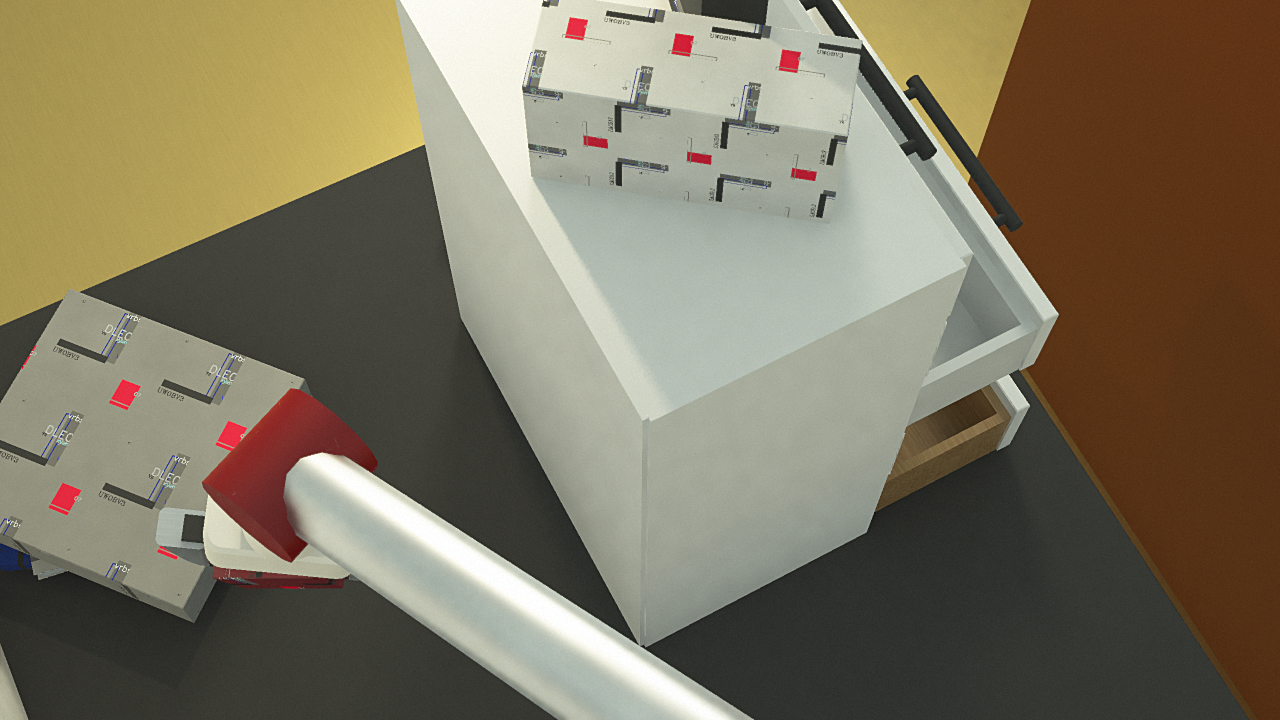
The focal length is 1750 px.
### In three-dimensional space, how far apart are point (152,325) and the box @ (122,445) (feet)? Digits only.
0.3

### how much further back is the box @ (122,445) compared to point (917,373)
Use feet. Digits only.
0.8

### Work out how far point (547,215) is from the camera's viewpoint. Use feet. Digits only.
3.2

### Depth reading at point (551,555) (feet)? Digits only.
4.5

